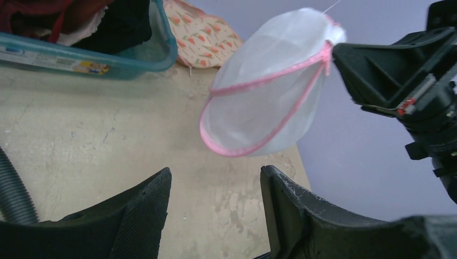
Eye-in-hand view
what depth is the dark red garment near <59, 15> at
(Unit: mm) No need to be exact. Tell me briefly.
The dark red garment sits about 266 millimetres away.

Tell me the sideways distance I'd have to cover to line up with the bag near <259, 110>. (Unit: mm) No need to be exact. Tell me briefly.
Roughly 38 millimetres right for the bag near <259, 110>.

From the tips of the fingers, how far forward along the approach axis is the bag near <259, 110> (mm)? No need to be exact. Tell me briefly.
About 104 millimetres.

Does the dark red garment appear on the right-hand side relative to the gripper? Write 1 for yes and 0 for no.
0

